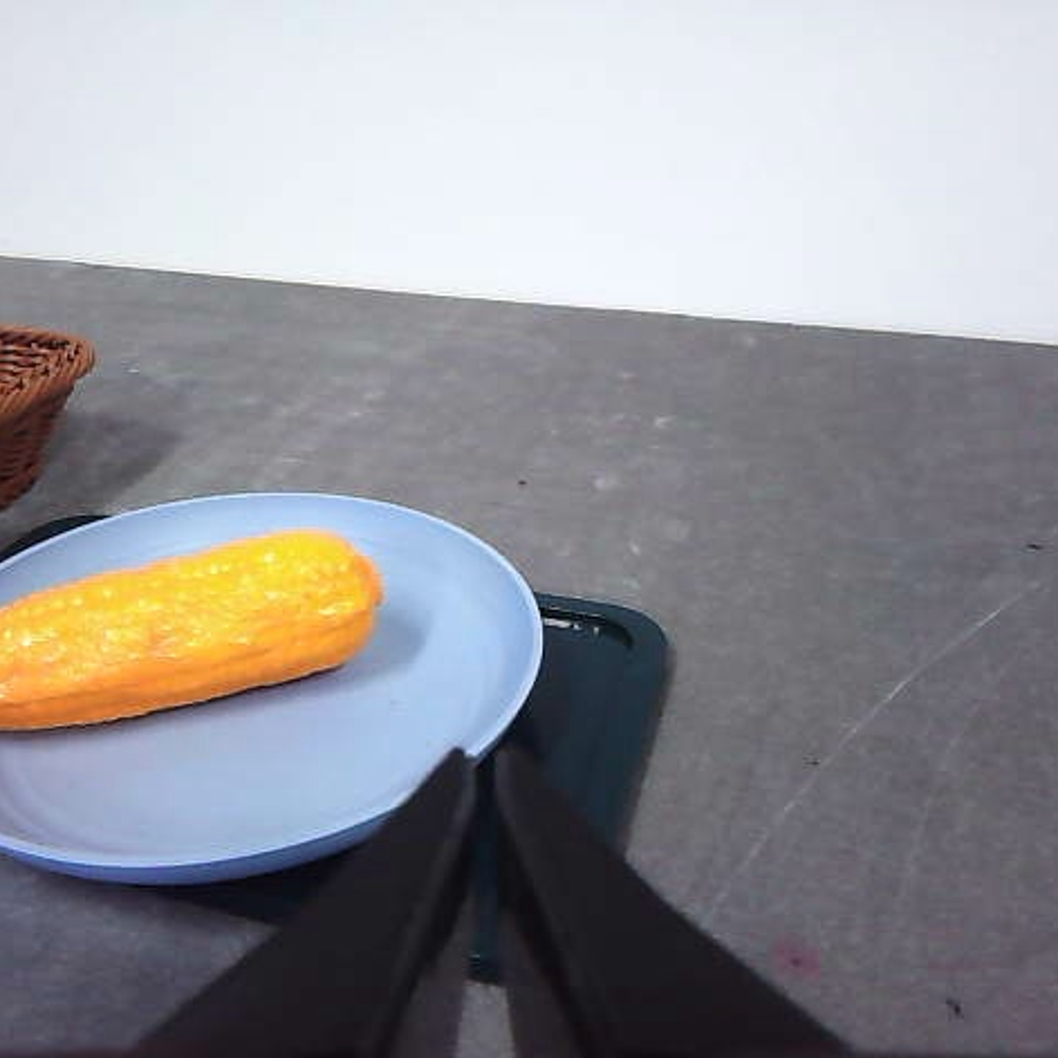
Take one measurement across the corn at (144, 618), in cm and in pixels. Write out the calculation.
True size ~ 4.4 cm
Endpoints: (133, 569), (165, 707)
Size in pixels = sqrt((165 - 133)**2 + (707 - 569)**2) = 142 px
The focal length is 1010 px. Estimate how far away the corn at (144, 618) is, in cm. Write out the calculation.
Depth = focal length * true size / size in pixels = 1010 * 4.4 / 142 = 31.3 cm
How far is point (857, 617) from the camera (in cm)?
38.4
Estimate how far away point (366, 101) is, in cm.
67.6
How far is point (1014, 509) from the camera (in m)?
0.458
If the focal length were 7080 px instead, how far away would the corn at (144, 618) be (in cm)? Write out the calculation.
Depth = focal length * true size / size in pixels = 7080 * 4.4 / 142 = 219.4 cm
